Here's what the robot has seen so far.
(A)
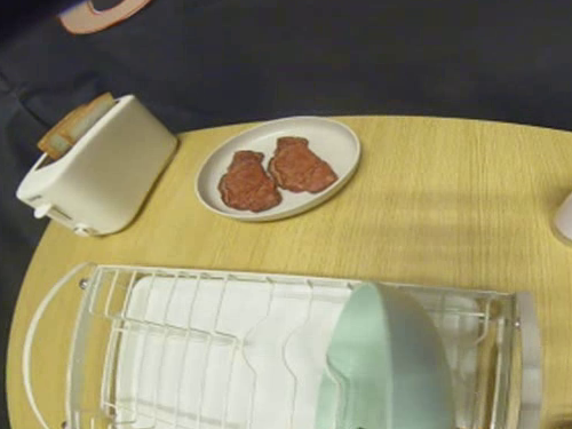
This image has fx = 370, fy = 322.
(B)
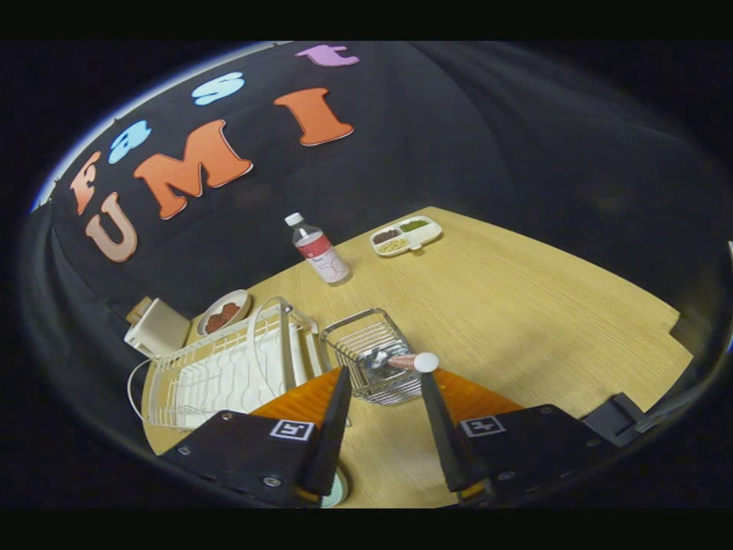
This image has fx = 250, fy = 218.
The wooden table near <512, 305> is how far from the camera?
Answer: 28.5 centimeters.
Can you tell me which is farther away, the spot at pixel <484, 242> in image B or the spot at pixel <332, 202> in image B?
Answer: The spot at pixel <332, 202> in image B.
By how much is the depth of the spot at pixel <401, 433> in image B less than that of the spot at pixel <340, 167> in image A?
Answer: 20.8 centimeters.
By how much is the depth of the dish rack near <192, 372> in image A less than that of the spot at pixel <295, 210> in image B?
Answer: 30.3 centimeters.
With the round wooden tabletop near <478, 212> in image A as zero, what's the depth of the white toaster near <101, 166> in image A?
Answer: 7.7 centimeters.
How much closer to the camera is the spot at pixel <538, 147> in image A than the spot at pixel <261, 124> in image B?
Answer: 13.9 centimeters.
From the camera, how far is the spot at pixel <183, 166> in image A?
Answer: 53.7 centimeters.
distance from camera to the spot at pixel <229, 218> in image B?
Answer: 61.9 centimeters.
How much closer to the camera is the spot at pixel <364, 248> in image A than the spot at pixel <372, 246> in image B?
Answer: 24.8 centimeters.
